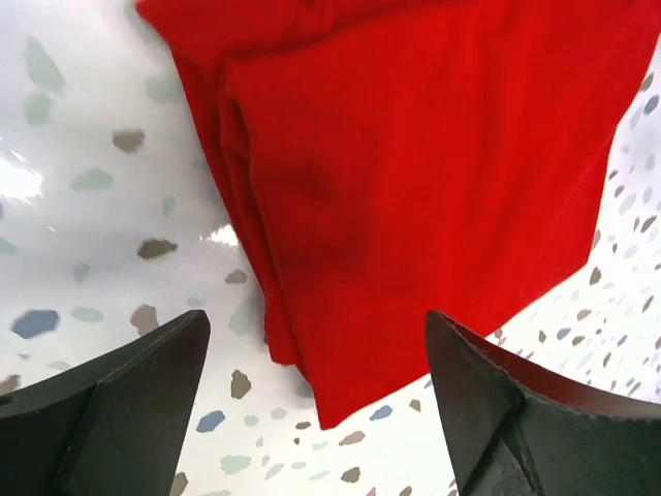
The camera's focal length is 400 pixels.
What's the depth of the spot at pixel (313,110) in this frame? A rough figure will do.

By my estimate, the spot at pixel (313,110) is 15 cm from the camera.

What's the depth of the spot at pixel (345,322) in this frame? A rough figure will do.

By my estimate, the spot at pixel (345,322) is 21 cm from the camera.

What's the depth of the spot at pixel (635,288) in this frame? A rough figure will do.

By my estimate, the spot at pixel (635,288) is 39 cm from the camera.

What's the depth of the spot at pixel (228,66) in this frame? A rough figure will do.

By my estimate, the spot at pixel (228,66) is 14 cm from the camera.

What's the depth of the spot at pixel (329,153) in this frame? A rough figure will do.

By my estimate, the spot at pixel (329,153) is 16 cm from the camera.

What's the depth of the spot at pixel (61,223) in this frame? A rough figure will do.

By my estimate, the spot at pixel (61,223) is 15 cm from the camera.

Give the depth of the spot at pixel (375,353) relative to the camera. A rough figure will do.

By my estimate, the spot at pixel (375,353) is 23 cm from the camera.

Could you tell me how far apart the spot at pixel (635,288) and the spot at pixel (375,353) really are? A rough figure will do.

The distance of the spot at pixel (635,288) from the spot at pixel (375,353) is about 32 cm.

